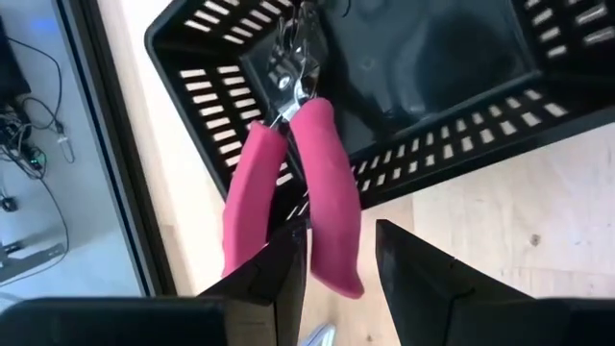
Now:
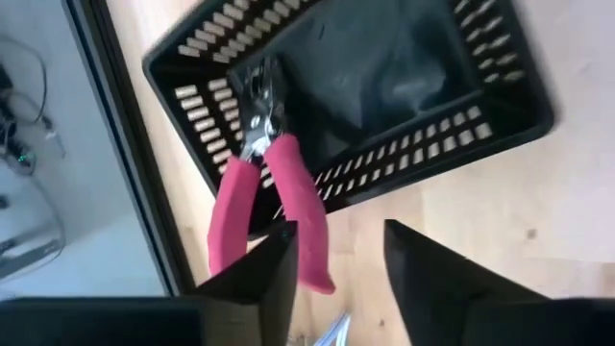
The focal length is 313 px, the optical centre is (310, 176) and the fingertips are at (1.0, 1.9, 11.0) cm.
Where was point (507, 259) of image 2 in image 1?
[508, 267]
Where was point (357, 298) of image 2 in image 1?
[342, 310]
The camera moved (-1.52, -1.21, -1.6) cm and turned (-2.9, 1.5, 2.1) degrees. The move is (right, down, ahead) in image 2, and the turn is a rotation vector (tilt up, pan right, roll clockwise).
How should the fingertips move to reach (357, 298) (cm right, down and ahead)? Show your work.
Same point in image 1: (342, 310)
Lens distortion: small
Without the rotation = (342, 310) rotated by (2.9, -1.5, -2.1) degrees = (338, 290)
Disparity in x = 338 - 357 = -19 px
Pixels from centre = 338 - 310 = 28 px
Depth = (focal length × move right - pixels from centre × move ahead) / disparity = (313 × (-1.52) - 28 × (-1.6)) / (-19) = (-475.76 - (-44.8)) / (-19) = -430.96 / (-19) = 22.7 cm
Right of the camera = (x - centre x) × depth / focal length = (357 - 310) × 22.7 / 313 = 3.4 cm
Down from the camera = (y - centre y) × depth / focal length = (298 - 176) × 22.7 / 313 = 8.8 cm
Offset = (right, down, depth) - fingertips = (3.4, 8.8, 22.7) - (1.0, 1.9, 11.0) = (2.4, 6.9, 11.7) cm
Between the fingers? no
